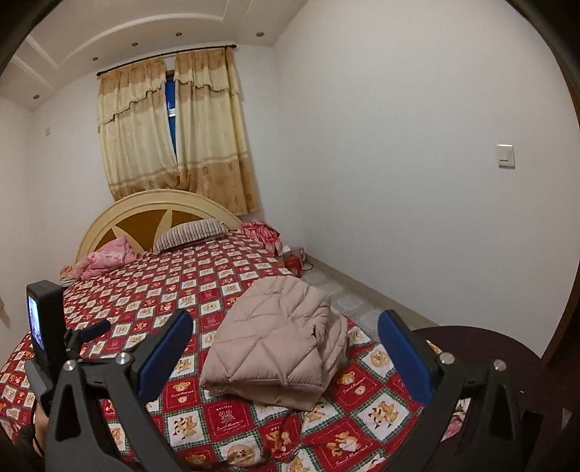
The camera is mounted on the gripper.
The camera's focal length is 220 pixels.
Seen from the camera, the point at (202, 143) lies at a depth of 1.8 meters.
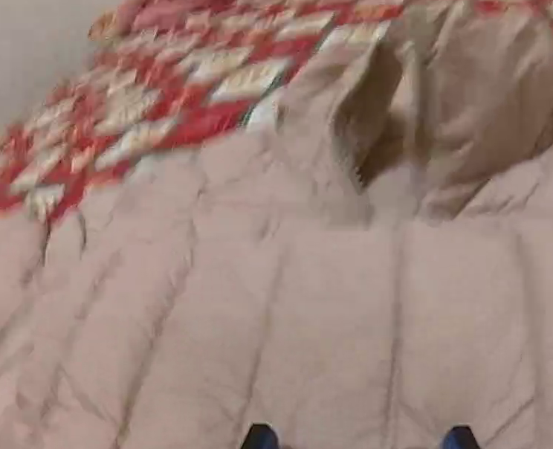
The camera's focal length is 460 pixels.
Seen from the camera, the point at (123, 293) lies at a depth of 0.2 meters.
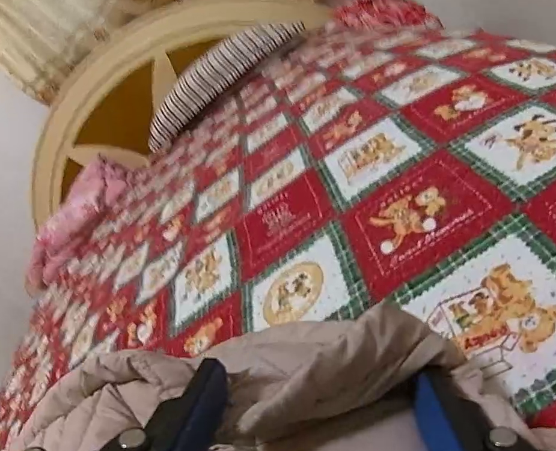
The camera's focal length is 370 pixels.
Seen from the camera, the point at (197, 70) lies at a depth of 1.1 meters.
